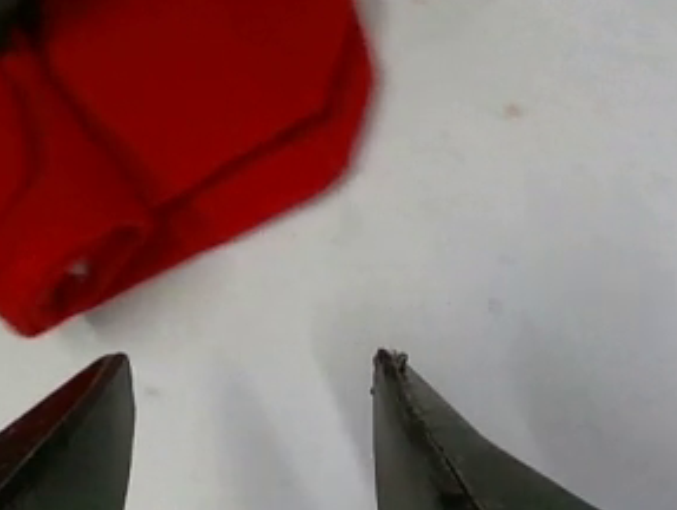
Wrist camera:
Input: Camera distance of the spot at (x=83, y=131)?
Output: 184 mm
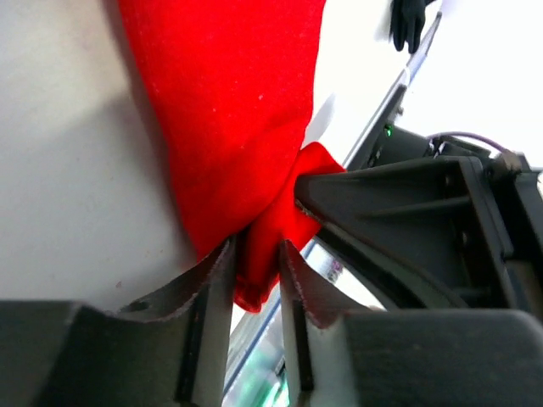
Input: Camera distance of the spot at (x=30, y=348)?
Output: 32 mm
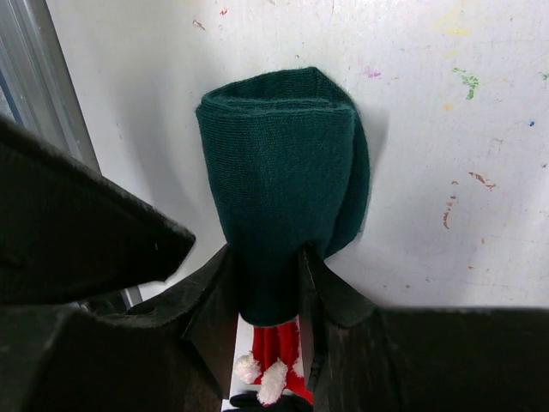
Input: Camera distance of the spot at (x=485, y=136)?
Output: 105 mm
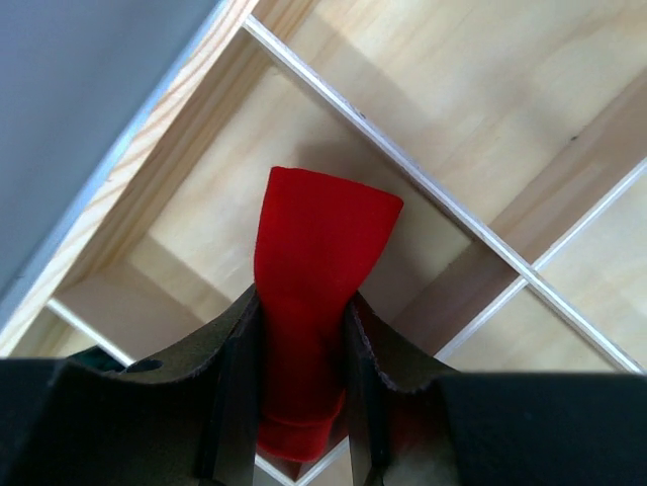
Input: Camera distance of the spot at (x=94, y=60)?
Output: 150 mm
